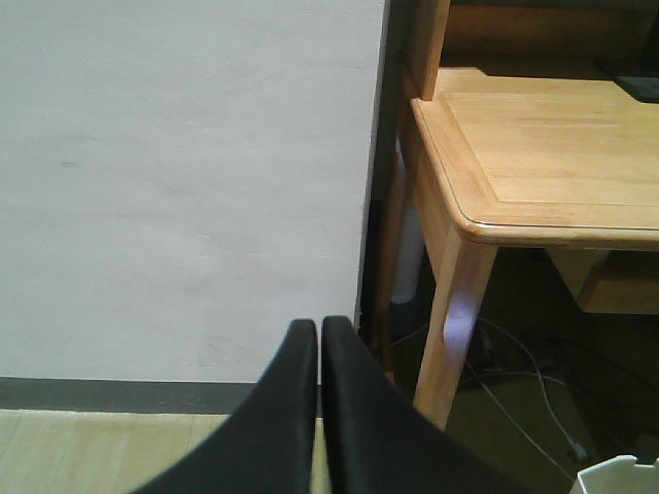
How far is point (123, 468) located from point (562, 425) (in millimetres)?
908

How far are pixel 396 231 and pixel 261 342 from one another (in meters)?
0.367

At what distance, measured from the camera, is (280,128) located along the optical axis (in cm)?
74.8

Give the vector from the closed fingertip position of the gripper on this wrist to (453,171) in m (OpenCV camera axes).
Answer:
(0.151, -0.090, 0.454)

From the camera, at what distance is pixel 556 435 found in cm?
104.6

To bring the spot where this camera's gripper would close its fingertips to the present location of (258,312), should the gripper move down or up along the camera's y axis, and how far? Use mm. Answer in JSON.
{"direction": "down", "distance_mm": 138}

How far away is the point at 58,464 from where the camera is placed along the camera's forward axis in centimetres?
105.2

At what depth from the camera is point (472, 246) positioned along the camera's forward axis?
1.582 ft

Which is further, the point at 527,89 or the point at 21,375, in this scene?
the point at 21,375

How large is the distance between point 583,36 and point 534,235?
0.448 meters

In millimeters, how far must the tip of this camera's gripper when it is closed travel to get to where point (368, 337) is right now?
1173

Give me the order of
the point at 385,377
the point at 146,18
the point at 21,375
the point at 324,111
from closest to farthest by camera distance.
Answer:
the point at 385,377
the point at 146,18
the point at 324,111
the point at 21,375

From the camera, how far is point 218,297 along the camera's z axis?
0.952 metres

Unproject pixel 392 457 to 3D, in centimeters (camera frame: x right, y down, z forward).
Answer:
(0.9, 3.0, 6.5)

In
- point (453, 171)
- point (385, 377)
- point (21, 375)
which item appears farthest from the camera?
point (21, 375)

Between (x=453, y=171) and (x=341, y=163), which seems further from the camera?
(x=341, y=163)

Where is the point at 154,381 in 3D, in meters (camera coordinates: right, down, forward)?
(-0.351, 0.336, 1.099)

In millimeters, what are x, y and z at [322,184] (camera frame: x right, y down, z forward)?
(6, -64, 805)

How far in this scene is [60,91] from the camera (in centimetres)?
71.3

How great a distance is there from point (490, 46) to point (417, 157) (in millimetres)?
339

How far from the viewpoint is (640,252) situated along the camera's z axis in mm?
509

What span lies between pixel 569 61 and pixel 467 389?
2.324 ft

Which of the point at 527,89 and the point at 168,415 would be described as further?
the point at 168,415

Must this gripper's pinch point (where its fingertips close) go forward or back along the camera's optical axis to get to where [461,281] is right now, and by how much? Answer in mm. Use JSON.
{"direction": "forward", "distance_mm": 391}

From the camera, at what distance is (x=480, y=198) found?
21.56 inches

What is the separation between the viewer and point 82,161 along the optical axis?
0.778 meters

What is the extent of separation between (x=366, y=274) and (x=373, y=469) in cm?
115.4
